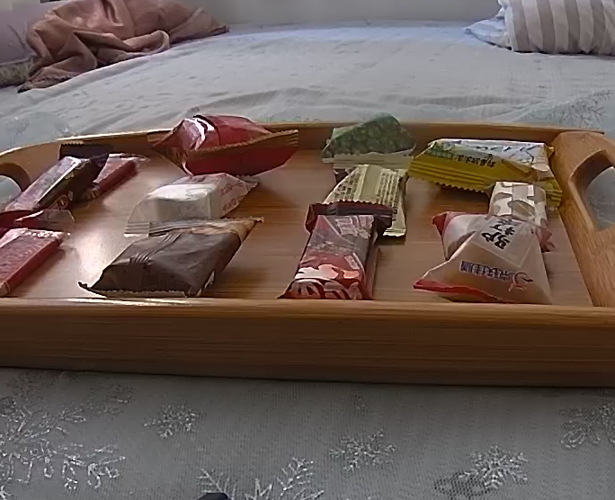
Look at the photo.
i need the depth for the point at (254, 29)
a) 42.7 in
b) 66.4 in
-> b
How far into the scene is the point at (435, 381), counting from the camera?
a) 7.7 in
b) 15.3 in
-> a
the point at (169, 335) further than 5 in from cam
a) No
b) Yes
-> b
